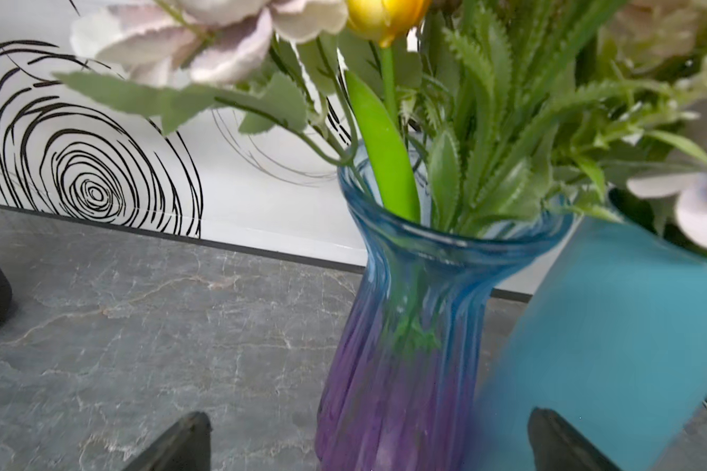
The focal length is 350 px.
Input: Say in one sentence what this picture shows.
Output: It shows a blue and purple glass vase of flowers next to a teal container on a grey marbled surface, in front of a white backdrop with black swirls.
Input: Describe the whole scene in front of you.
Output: A ribbed glass vase, blue at the top and purple lower down, stands on a grey marbled surface and holds flowers and green leaves. A teal container is beside it on the right, with more flowers above it. Behind them is a white surface with black swirling line patterns, and dark gripper tips show at the bottom of the view.
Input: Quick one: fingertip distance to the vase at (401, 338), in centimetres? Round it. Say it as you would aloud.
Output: nine centimetres
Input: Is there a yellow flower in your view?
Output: Yes, there is one.
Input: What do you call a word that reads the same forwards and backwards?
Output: It is called a palindrome.
